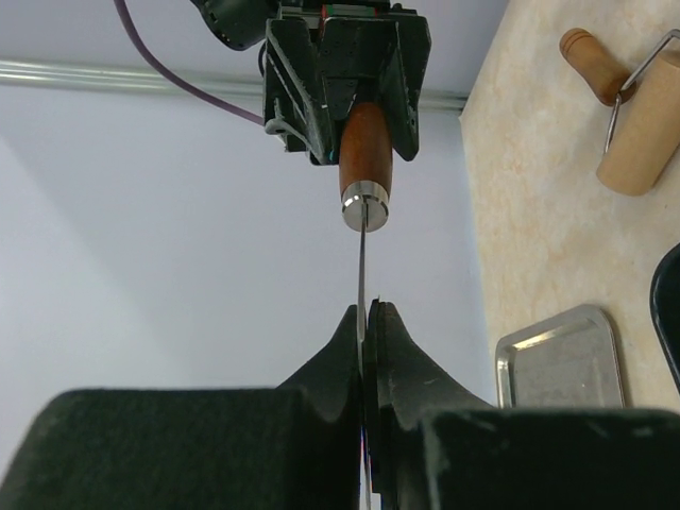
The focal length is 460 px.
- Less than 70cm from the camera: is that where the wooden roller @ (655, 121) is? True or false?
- true
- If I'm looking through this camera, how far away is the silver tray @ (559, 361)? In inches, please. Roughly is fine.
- Roughly 18in from the viewpoint.
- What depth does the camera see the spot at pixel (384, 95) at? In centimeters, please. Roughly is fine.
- The camera is 26cm from the spot at pixel (384, 95).
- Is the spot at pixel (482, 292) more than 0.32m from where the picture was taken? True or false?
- true
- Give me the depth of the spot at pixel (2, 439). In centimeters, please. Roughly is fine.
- 61cm from the camera.
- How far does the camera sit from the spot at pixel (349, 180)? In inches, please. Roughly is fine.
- Maybe 8in.
